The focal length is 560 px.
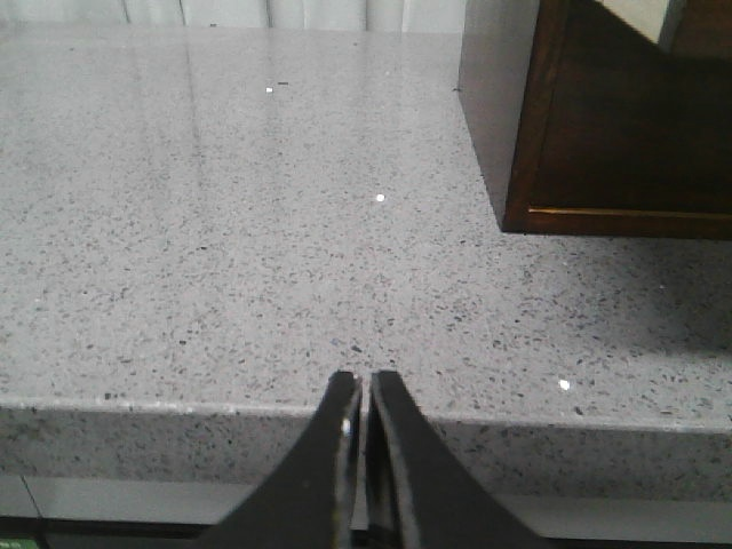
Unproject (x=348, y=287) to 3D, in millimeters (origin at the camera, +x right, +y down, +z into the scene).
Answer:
(-8, 16, 251)

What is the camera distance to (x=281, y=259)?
0.886 ft

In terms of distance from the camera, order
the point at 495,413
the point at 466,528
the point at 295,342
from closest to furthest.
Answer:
1. the point at 466,528
2. the point at 495,413
3. the point at 295,342

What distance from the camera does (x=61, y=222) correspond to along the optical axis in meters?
0.298

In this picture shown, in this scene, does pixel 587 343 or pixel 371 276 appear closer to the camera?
pixel 587 343

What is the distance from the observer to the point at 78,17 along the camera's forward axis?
0.730 m

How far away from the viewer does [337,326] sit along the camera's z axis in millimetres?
228

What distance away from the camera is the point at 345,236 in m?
0.289

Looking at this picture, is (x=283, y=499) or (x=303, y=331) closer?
(x=283, y=499)

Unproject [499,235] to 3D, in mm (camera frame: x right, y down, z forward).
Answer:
(68, -9, 289)

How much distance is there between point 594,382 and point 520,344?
0.095ft

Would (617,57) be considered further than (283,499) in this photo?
Yes

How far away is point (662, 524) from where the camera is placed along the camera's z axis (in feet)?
0.691

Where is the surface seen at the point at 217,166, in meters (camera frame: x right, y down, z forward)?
(-0.095, -0.054, 0.360)

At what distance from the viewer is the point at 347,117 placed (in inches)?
17.39

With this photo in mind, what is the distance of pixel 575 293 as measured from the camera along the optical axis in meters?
0.248

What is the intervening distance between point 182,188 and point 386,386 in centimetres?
26.2

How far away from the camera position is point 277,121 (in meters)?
0.433

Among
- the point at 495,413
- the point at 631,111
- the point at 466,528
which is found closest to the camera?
the point at 466,528

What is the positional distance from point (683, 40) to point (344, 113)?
1.086 ft

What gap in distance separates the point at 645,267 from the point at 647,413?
0.094 meters

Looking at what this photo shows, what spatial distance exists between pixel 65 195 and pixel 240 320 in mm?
164

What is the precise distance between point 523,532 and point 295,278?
199 millimetres
